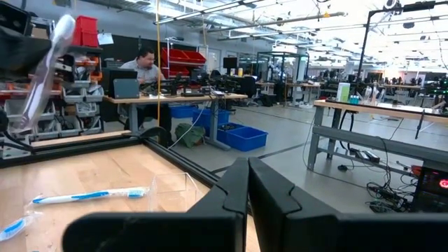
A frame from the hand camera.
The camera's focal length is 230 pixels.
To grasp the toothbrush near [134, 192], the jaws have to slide left.
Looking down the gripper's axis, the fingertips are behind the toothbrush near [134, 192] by 268 mm.
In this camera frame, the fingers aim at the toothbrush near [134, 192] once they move down.
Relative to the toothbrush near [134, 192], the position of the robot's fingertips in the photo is higher.
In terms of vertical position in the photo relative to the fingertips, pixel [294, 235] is further down.
